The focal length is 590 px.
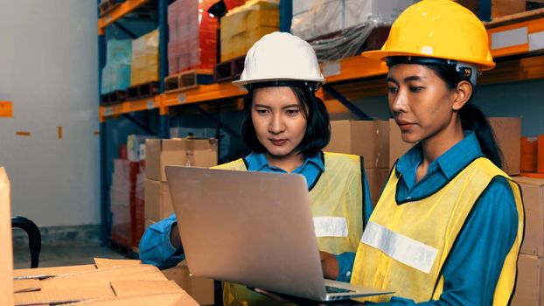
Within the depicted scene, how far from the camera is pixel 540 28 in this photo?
2.30 metres

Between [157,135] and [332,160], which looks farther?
[157,135]

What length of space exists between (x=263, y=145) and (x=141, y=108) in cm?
476

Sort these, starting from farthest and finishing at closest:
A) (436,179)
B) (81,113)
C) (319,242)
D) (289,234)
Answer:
(81,113) > (319,242) > (436,179) > (289,234)

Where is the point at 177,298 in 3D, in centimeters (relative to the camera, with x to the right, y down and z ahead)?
(-22, 34, 135)

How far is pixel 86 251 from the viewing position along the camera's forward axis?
24.1 feet

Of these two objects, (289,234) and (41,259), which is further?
(41,259)

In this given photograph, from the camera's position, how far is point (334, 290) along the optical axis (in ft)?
4.26

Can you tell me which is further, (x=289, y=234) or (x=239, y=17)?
(x=239, y=17)

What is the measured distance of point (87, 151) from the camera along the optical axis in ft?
26.2

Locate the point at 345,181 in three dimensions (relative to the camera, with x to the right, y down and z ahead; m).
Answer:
(0.25, 0.10, 2.01)

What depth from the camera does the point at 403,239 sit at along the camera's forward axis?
1.51 m

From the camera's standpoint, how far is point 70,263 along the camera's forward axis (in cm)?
655

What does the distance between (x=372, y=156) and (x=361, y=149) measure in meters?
0.08

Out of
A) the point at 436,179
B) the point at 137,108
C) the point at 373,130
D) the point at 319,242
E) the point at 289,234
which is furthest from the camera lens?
the point at 137,108

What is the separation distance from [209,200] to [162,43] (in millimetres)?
4785

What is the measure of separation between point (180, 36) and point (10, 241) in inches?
174

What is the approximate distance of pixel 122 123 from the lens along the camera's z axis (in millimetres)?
8367

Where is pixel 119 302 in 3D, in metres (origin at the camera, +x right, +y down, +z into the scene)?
(-0.34, 0.34, 1.32)

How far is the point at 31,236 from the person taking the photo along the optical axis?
219 centimetres

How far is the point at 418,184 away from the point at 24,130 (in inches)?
278

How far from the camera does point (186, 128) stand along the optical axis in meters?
6.04

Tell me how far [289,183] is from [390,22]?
2017 mm
